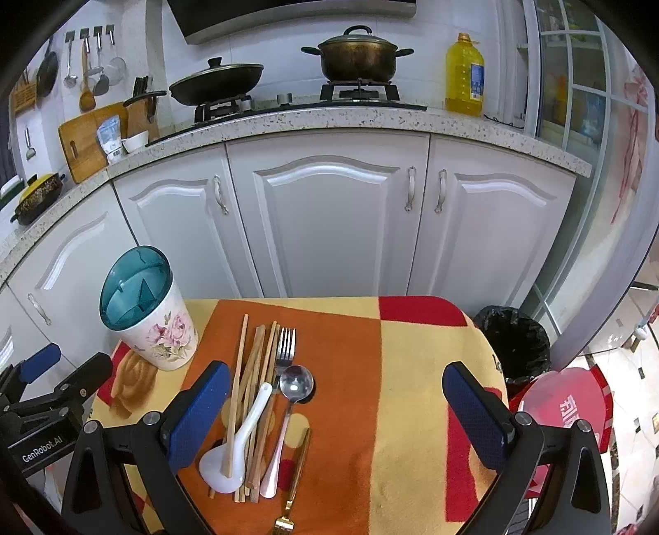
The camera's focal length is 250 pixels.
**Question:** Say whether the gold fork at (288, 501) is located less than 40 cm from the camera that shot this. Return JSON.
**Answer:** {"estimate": true}

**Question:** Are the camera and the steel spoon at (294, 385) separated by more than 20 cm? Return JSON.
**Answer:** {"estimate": true}

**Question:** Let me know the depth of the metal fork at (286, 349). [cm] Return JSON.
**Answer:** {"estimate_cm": 32.5}

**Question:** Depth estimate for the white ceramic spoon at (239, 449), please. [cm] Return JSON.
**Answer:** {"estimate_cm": 21.8}

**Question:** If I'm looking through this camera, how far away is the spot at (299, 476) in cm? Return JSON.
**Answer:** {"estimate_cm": 20.8}

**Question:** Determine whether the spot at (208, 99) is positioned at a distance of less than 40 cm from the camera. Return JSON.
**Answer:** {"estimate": false}

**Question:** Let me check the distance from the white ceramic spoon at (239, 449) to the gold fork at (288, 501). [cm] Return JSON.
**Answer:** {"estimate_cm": 7.6}

